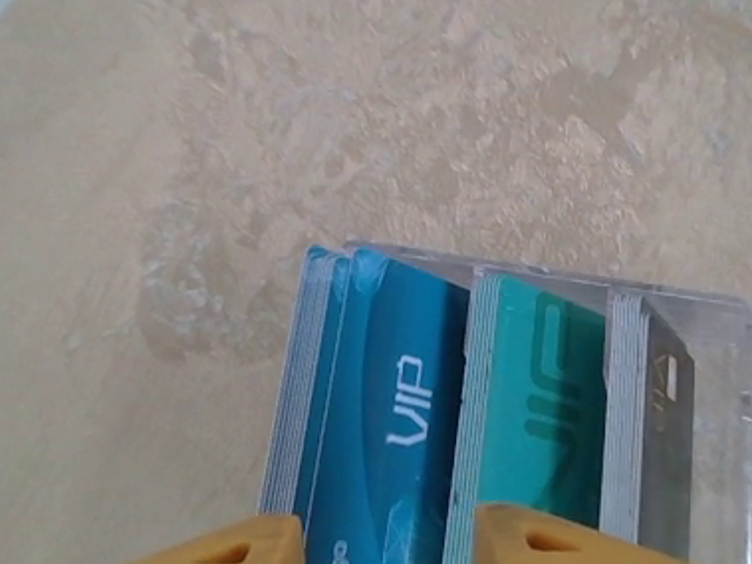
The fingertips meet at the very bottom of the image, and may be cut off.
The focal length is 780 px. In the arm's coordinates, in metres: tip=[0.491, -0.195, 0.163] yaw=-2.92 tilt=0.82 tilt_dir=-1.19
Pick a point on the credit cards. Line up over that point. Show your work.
Credit cards: at (395, 422)
Spot straight below the gripper: (447, 540)
Error right in the picture ≈ -0.011 m
Error up in the picture ≈ 0.026 m
Picture right, in the arm's axes = (cos(yaw), sin(yaw)) = (cos(-2.92), sin(-2.92)) = (-0.976, -0.220)
Picture up, in the arm's axes = (-sin(yaw), cos(yaw)) = (0.220, -0.976)
Move = error right · picture right + error up · picture up = -0.011 · (-0.976, -0.220) + 0.026 · (0.220, -0.976) = (0.016, -0.023) m
Goal = tip + move = (0.491, -0.195) + (0.016, -0.023) = (0.507, -0.218) m
Length of the move = √(0.016² + (-0.023)²) = 0.028 m
Lined up before the move (within 0.02 m)? 0.028 ≥ 0.02, so no
